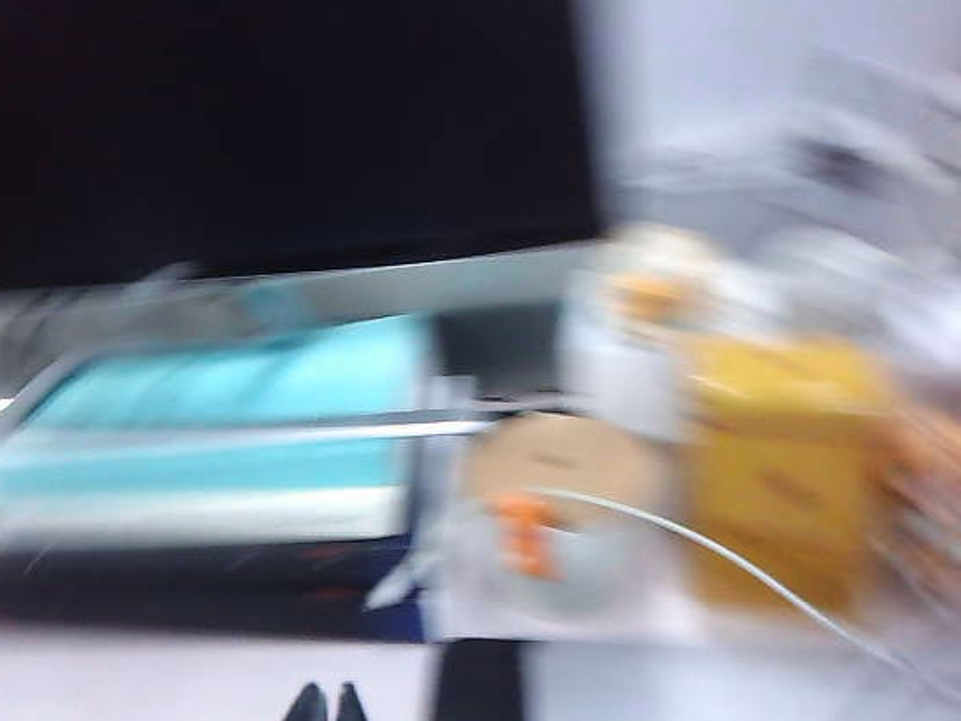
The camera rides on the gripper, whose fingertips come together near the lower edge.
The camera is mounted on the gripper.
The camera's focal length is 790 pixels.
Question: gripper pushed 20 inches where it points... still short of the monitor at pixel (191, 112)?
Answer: No

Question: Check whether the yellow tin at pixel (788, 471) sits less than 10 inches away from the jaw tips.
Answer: No

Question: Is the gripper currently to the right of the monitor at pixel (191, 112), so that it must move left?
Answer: Yes

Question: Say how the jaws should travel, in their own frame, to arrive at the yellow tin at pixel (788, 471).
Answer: Right 7.3 inches / down 6.0 inches / forward 9.8 inches

